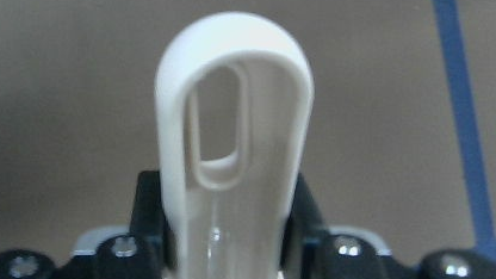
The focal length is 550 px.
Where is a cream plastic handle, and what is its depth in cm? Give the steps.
Location: (227, 205)
Opposite edges: (162, 178), (292, 189)
Apparent size = sqrt((292 - 162)**2 + (189 - 178)**2) = 130 px
Physical size ~ 3.3 cm
Depth = focal length * physical size / apparent size = 550 * 3.3 / 130 = 14.0 cm
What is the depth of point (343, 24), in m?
0.232
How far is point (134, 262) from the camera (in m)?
0.103
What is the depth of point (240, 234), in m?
0.157
